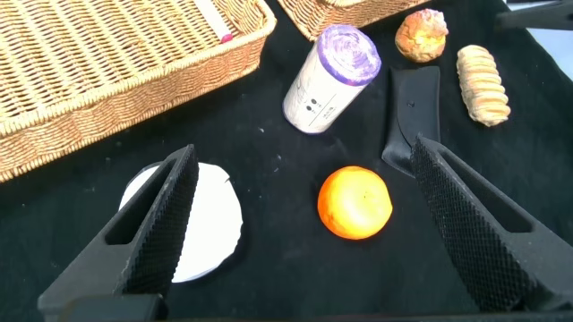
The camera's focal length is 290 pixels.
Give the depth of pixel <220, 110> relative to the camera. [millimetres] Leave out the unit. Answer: 324
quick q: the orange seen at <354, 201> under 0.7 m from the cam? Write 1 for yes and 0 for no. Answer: 1
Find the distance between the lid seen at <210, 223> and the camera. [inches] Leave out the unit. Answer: 9.8
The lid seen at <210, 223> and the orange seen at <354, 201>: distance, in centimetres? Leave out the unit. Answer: 13.6
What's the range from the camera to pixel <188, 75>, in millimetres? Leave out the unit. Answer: 279
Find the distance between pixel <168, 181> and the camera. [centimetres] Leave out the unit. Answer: 9.8
